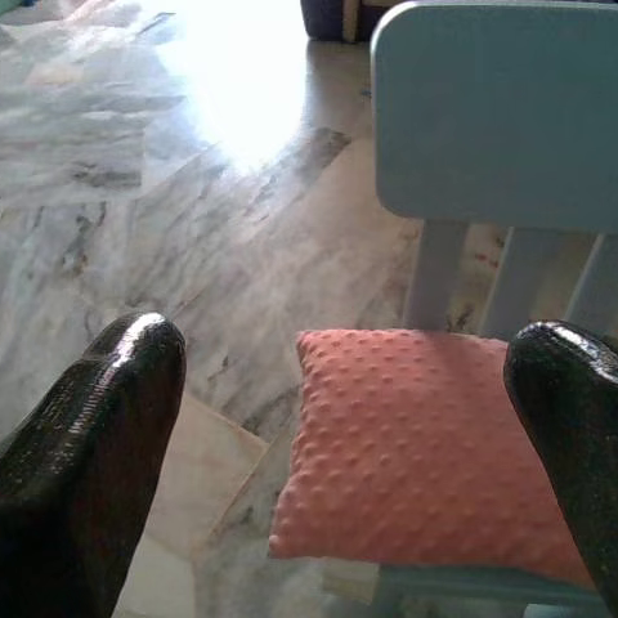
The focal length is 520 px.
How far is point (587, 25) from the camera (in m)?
0.386
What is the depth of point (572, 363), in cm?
8.4
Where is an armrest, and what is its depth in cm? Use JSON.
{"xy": [40, 505], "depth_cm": 5.7}
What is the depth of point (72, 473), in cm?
6.1
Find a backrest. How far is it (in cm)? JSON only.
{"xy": [540, 119], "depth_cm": 43.2}
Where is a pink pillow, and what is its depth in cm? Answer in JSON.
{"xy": [417, 466], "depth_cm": 44.7}
